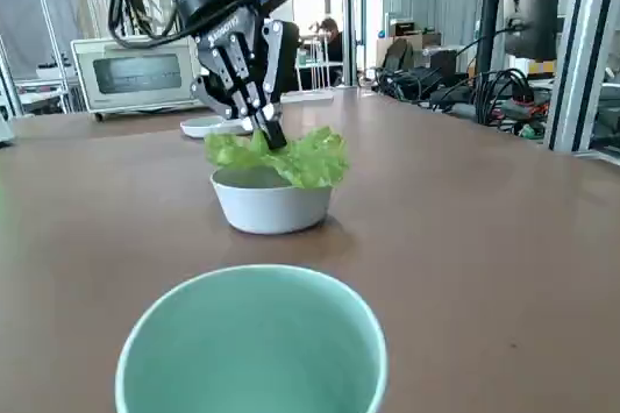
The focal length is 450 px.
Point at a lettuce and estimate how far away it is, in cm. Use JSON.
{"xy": [313, 161], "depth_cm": 37.7}
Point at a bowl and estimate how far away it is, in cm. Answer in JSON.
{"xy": [259, 204], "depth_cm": 38.1}
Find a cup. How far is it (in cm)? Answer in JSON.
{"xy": [251, 374], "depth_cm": 16.0}
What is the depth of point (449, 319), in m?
0.271
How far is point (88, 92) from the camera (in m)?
1.201
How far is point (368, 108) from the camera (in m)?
1.096
